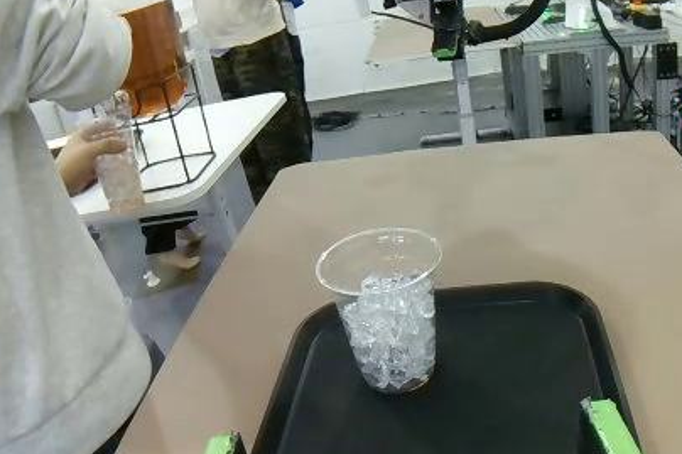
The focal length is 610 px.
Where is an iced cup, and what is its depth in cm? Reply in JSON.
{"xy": [384, 313], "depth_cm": 42.9}
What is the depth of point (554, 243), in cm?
63.0
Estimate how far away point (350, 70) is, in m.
3.914
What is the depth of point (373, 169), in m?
0.874
